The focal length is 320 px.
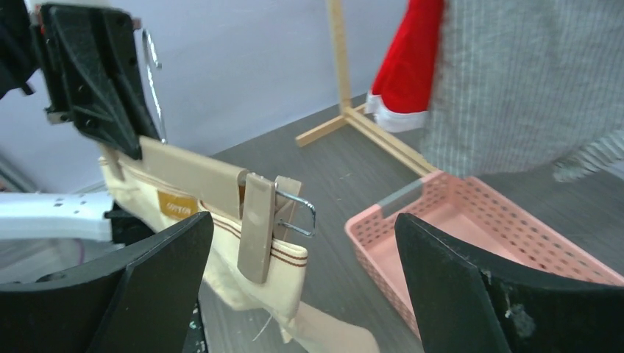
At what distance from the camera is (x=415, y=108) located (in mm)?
283

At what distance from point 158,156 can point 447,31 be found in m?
0.23

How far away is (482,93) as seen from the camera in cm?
26.2

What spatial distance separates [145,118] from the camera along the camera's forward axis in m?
0.26

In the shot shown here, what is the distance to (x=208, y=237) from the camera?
0.472 feet

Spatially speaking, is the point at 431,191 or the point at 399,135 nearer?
the point at 431,191

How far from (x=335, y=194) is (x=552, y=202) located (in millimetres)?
359

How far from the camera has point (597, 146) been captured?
0.29 meters

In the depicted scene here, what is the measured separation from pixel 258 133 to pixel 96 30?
617mm

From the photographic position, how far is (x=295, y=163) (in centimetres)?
69.5

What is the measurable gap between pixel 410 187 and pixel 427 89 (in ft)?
0.76

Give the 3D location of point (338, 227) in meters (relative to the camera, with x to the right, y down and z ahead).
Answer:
(0.052, 0.082, 0.556)

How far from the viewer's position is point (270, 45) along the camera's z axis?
736mm

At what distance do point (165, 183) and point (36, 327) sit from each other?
19.9 cm

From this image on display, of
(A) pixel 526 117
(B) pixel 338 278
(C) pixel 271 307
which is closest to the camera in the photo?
(C) pixel 271 307

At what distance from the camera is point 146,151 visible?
0.24 meters

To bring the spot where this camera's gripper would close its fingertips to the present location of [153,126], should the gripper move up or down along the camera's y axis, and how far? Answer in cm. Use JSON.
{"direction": "up", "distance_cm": 6.2}

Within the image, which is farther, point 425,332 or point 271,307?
point 271,307

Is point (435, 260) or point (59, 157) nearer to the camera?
point (435, 260)

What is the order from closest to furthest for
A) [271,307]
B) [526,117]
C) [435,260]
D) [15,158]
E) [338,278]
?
[435,260] < [271,307] < [526,117] < [338,278] < [15,158]

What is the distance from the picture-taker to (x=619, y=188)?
50.8 centimetres

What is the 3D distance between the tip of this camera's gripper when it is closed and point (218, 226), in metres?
0.07

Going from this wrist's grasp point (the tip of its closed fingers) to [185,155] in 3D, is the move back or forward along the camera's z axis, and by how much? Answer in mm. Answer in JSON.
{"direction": "forward", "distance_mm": 56}

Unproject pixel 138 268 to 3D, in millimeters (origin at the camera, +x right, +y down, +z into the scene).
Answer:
(-45, 24, 85)

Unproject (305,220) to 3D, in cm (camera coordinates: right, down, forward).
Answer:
(-0.6, 7.3, 58.1)

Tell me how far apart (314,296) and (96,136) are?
350 mm

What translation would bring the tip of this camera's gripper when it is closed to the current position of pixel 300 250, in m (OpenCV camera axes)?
(-0.001, 0.016, 0.003)
